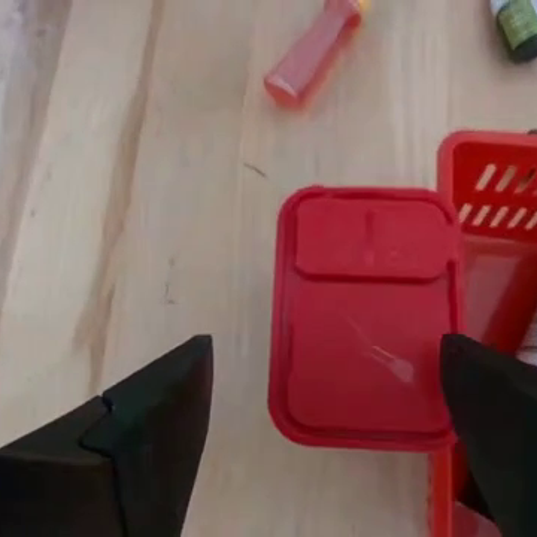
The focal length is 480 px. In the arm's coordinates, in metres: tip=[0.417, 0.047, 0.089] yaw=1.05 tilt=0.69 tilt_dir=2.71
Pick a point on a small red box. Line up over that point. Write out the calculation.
Small red box: pixel (367, 293)
Going straight down, the gripper lands at: (323, 355)
Error right in the picture ≈ 0.011 m
Error up in the picture ≈ 0.015 m
Picture right, in the arm's axes = (cos(yaw), sin(yaw)) = (cos(1.05), sin(1.05)) = (0.498, 0.867)
Picture up, in the arm's axes = (-sin(yaw), cos(yaw)) = (-0.867, 0.498)
Move = error right × picture right + error up × picture up = 0.011 × (0.498, 0.867) + 0.015 × (-0.867, 0.498) = (-0.008, 0.017) m
Target = tip + move = (0.417, 0.047) + (-0.008, 0.017) = (0.409, 0.064) m
Distance to move = √((-0.008)² + 0.017²) = 0.019 m
Lined up already (within 0.02 m)? 0.019 < 0.02, so yes
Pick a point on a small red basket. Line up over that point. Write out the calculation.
Small red basket: pixel (530, 181)
Going straight down, the gripper lands at: (323, 355)
Error right in the picture ≈ 0.073 m
Error up in the picture ≈ 0.065 m
Picture right, in the arm's axes = (cos(yaw), sin(yaw)) = (cos(1.05), sin(1.05)) = (0.498, 0.867)
Picture up, in the arm's axes = (-sin(yaw), cos(yaw)) = (-0.867, 0.498)
Move = error right × picture right + error up × picture up = 0.073 × (0.498, 0.867) + 0.065 × (-0.867, 0.498) = (-0.020, 0.096) m
Target = tip + move = (0.417, 0.047) + (-0.020, 0.096) = (0.397, 0.143) m
Distance to move = √((-0.020)² + 0.096²) = 0.098 m
Lined up already (within 0.02 m)? 0.098 ≥ 0.02, so no
